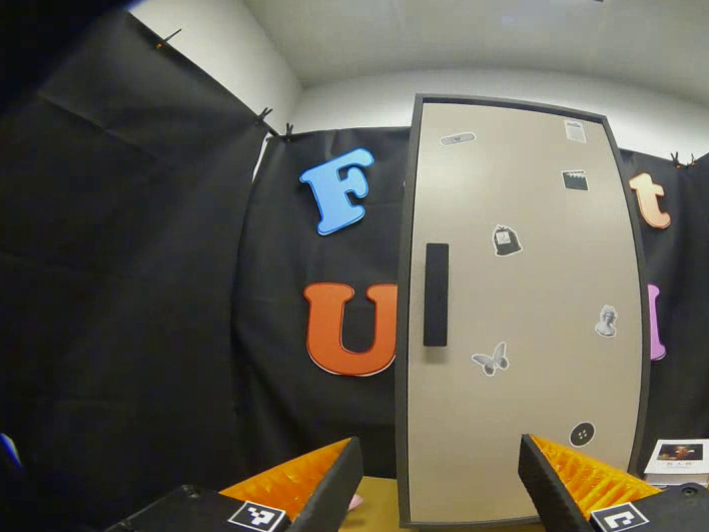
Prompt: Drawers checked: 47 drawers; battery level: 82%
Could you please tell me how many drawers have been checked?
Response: So far, 47 drawers have been checked.

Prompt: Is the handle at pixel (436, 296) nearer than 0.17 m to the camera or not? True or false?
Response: false

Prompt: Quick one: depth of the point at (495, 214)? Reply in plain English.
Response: Seen from the camera, the point at (495, 214) lies at a depth of 0.432 m.

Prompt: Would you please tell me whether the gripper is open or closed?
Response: It is open.

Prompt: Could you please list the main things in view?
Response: I can see a pale door with a dark frame and several stickers, colourful letters on black fabric, a white item with a picture on it, and two gripper fingers with orange parts.

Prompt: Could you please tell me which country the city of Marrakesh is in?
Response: Marrakesh is in Morocco.

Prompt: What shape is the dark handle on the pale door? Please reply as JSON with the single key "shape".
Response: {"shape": "rectangle"}

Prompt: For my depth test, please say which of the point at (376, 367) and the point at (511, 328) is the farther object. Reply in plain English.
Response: Depth comparison of the point at (376, 367) and the point at (511, 328): the farther is the point at (376, 367).

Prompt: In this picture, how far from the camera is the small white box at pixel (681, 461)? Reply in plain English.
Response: As far as I can tell, the small white box at pixel (681, 461) is 0.265 m from the camera.

